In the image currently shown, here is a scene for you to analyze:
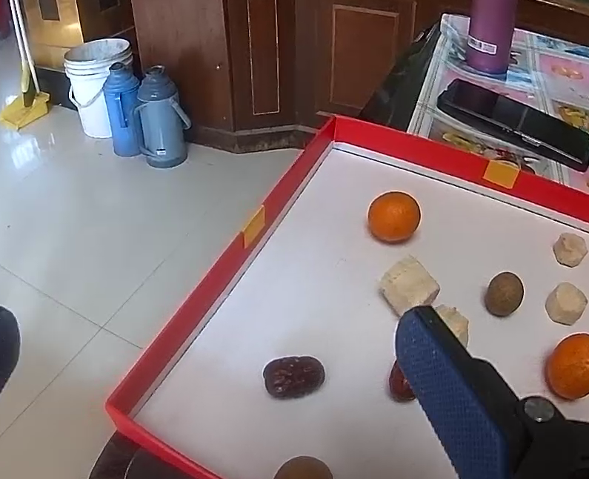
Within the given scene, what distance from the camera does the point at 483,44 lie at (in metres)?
0.506

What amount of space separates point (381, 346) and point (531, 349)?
8.8cm

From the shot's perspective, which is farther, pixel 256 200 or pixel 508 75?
pixel 256 200

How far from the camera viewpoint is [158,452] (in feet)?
0.530

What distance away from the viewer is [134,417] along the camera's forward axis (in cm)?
18.1

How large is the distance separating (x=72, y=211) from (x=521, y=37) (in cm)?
141.6

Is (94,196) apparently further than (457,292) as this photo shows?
Yes

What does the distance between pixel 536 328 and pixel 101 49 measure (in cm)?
190.5

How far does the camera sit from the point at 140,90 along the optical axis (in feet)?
4.854

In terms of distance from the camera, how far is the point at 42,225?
1.370 metres

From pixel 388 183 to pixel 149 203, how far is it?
1.298 m

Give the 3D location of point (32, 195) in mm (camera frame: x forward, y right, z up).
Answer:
(1488, -968, 146)

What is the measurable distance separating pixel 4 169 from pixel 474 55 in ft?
5.896

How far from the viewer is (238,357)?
210 millimetres

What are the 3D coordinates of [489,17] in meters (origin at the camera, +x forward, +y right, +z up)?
(0.482, 0.255, 0.259)

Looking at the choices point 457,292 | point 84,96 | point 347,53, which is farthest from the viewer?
point 84,96

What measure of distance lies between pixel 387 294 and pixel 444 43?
46.5 centimetres

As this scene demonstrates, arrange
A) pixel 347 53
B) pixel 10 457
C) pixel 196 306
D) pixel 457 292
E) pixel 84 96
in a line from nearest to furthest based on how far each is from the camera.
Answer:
pixel 196 306 < pixel 457 292 < pixel 10 457 < pixel 347 53 < pixel 84 96

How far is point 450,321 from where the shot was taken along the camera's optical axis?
202mm

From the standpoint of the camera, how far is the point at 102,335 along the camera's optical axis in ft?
3.591

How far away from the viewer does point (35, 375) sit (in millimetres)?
978

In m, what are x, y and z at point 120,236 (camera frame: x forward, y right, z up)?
(1.360, -0.543, 0.001)

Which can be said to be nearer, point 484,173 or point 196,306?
point 196,306
